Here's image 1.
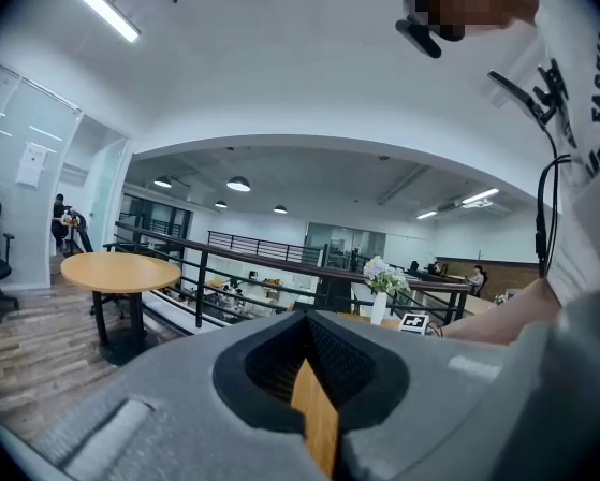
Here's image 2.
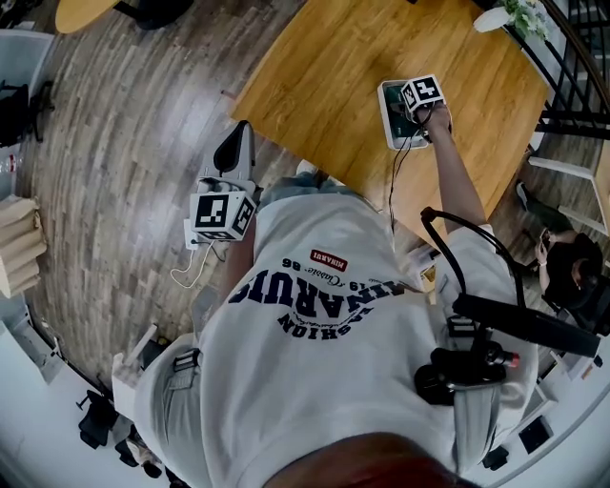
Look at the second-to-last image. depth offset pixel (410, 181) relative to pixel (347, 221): -2.46 m.
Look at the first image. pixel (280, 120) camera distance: 1.38 m.
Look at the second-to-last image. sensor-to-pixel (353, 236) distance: 6.75 m.
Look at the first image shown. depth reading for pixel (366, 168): 4.14 m.
